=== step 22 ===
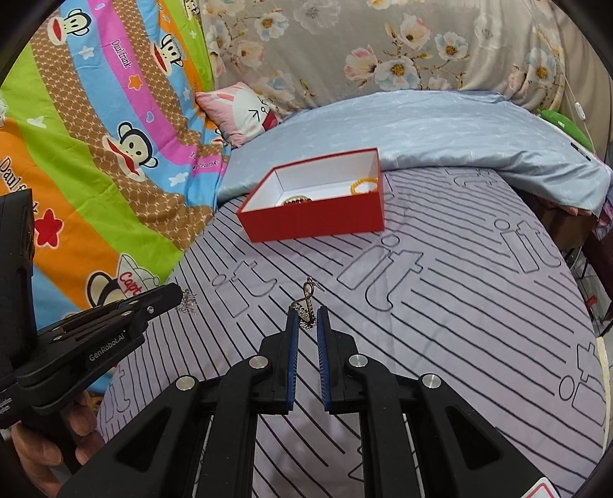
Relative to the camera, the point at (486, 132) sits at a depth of 438 mm.
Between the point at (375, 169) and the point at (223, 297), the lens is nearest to the point at (223, 297).
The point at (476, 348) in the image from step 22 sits 167 mm from the camera.
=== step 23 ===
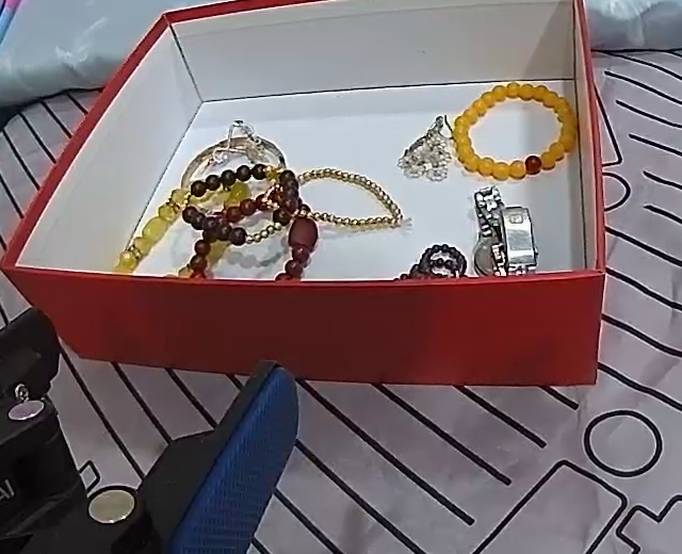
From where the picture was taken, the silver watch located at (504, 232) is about 248 mm away.
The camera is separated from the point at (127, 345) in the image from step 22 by 91 mm.
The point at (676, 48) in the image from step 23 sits 309 mm from the camera.
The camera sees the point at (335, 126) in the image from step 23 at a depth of 342 mm.
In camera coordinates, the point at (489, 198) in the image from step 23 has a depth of 278 mm.
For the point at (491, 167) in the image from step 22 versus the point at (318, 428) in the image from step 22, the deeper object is the point at (491, 167) in the image from step 22.
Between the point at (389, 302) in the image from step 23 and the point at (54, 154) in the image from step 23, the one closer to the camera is the point at (389, 302) in the image from step 23.
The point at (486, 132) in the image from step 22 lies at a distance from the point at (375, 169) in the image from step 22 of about 386 mm.
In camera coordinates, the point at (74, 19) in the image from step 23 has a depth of 439 mm.
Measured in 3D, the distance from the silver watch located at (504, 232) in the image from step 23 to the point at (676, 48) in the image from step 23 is 169 mm.
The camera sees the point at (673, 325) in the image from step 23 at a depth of 220 mm.
